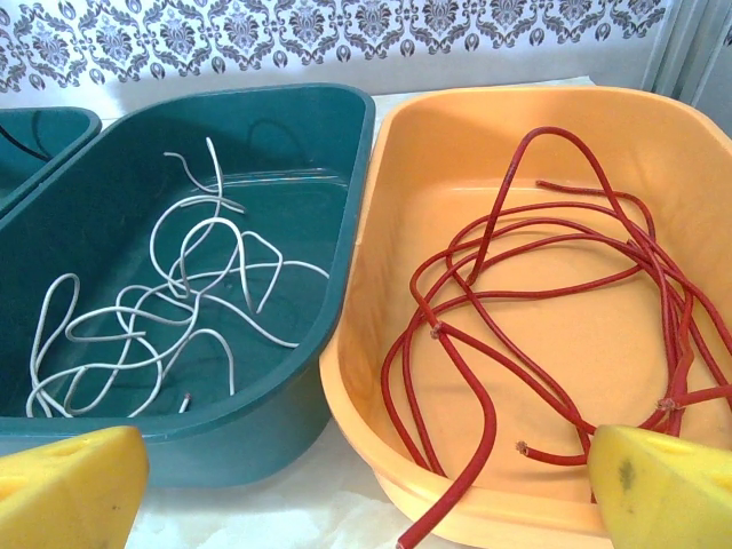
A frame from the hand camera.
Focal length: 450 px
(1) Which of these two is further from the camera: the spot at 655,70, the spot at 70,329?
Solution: The farther one is the spot at 655,70.
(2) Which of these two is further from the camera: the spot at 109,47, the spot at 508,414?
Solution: The farther one is the spot at 109,47.
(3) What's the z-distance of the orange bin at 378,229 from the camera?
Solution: Around 0.200 metres.
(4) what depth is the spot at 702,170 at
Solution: Looks like 0.212 metres.
